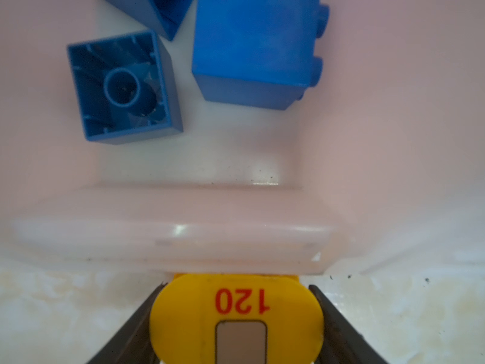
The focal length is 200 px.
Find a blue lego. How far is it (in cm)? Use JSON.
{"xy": [256, 65], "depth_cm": 6.5}
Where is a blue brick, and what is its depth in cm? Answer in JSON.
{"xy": [149, 14], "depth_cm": 7.8}
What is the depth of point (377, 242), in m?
0.10
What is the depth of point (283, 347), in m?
0.07
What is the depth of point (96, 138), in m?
0.07
